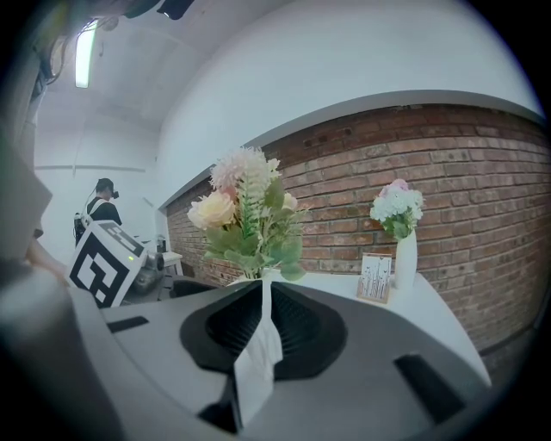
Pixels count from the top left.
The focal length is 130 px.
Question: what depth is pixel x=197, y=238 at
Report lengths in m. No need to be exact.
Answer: 1.18m

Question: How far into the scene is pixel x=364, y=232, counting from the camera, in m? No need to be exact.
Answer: 0.46m

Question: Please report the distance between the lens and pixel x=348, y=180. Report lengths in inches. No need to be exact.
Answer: 19in

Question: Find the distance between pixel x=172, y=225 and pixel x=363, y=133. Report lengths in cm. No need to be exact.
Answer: 222cm

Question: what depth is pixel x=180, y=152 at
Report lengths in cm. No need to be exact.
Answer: 106cm

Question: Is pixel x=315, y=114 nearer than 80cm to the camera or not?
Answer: yes

